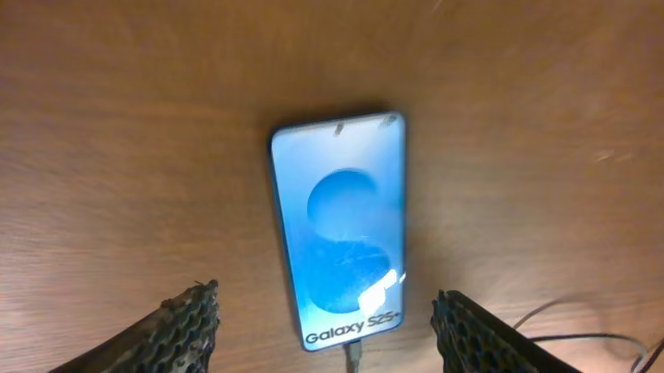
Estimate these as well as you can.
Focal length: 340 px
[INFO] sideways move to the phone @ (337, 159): Right by 0.3cm.
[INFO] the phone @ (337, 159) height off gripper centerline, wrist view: Up by 0.7cm.
